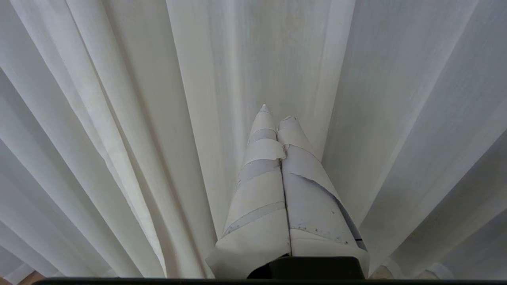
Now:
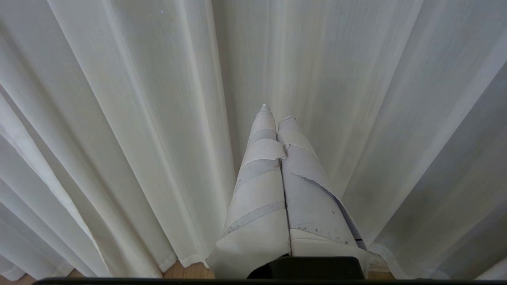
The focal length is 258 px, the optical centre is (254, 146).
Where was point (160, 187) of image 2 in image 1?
[228, 198]
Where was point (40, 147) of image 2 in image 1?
[130, 160]
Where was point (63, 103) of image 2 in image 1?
[156, 112]
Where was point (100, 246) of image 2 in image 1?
[165, 260]
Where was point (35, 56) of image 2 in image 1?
[140, 63]
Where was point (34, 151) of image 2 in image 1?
[124, 164]
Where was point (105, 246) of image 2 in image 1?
[167, 260]
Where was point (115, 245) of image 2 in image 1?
[175, 257]
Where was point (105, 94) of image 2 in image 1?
[198, 103]
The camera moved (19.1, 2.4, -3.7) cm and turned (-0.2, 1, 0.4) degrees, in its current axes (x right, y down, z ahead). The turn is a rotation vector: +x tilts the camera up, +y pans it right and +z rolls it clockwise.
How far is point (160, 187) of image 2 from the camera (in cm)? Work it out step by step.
Match in image 1: (228, 198)
Lens distortion: small
Without the rotation = (228, 198) rotated by (0.2, -1, -0.4) degrees = (224, 197)
Parallax in x = 224 - 160 = 64 px
Pixels from centre = 224 - 254 = -30 px
Depth = (focal length * move right - pixels from centre * move ahead) / parallax = (258 * 19.1 - (-30) * (-3.7)) / 64 = (4927.8 - 111) / 64 = 4816.8 / 64 = 75.3 cm
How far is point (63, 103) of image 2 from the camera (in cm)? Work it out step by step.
Match in image 1: (156, 112)
Lens distortion: small
Without the rotation = (156, 112) rotated by (0.2, -1, -0.4) degrees = (151, 112)
Parallax in x = 151 - 63 = 88 px
Pixels from centre = 151 - 254 = -103 px
Depth = (focal length * move right - pixels from centre * move ahead) / parallax = (258 * 19.1 - (-103) * (-3.7)) / 88 = (4927.8 - 381.1) / 88 = 4546.7 / 88 = 51.7 cm
